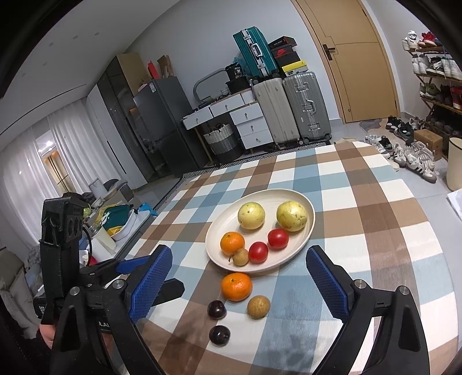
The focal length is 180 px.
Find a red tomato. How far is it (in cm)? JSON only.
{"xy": [259, 249], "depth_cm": 24.8}
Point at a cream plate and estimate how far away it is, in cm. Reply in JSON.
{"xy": [270, 198], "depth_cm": 37.0}
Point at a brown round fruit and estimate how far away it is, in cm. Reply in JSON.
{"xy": [259, 305], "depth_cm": 17.8}
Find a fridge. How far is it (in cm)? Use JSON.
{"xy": [162, 104], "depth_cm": 199.8}
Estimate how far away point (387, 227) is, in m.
0.200
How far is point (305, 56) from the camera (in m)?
1.582
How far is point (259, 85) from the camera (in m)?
1.579
